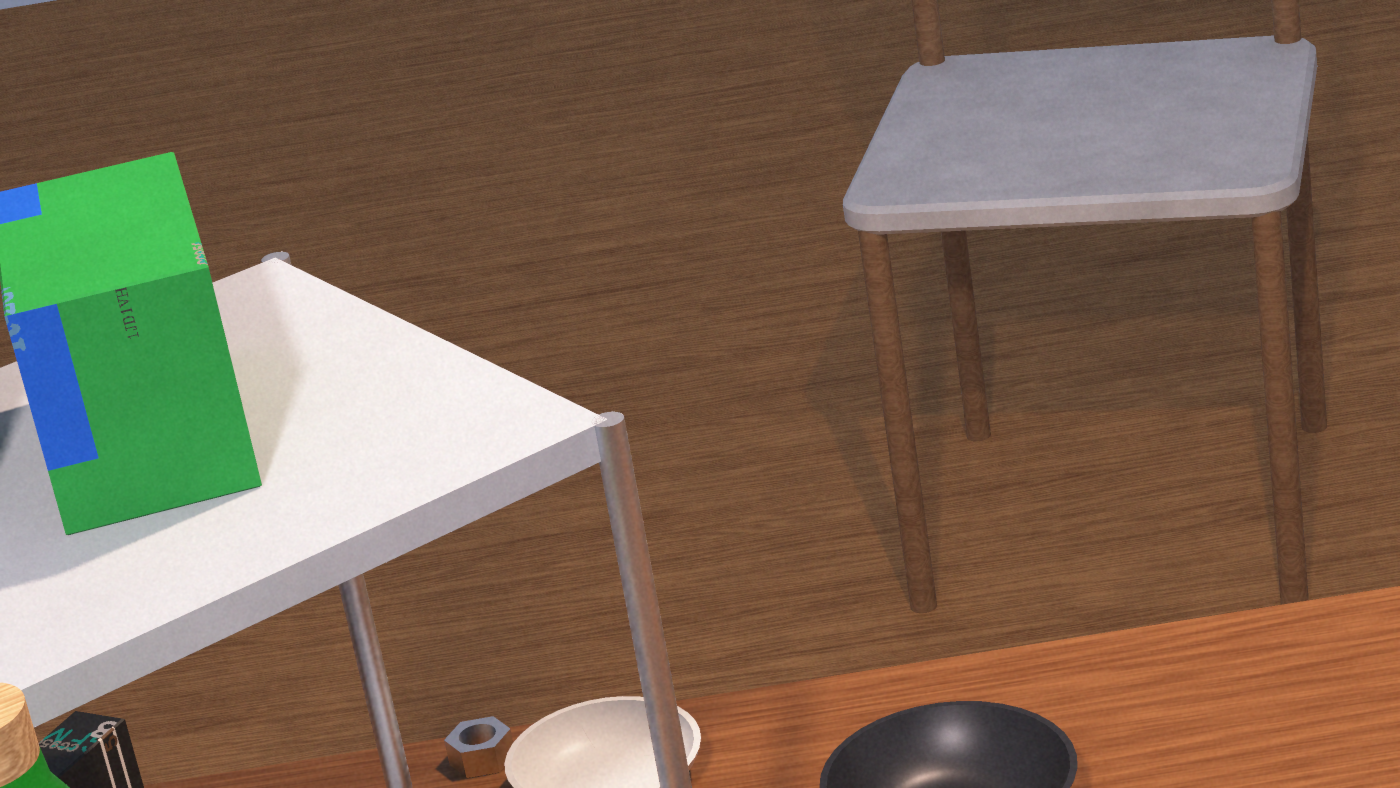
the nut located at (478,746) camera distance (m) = 1.28
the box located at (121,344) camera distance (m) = 0.93
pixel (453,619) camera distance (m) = 3.18
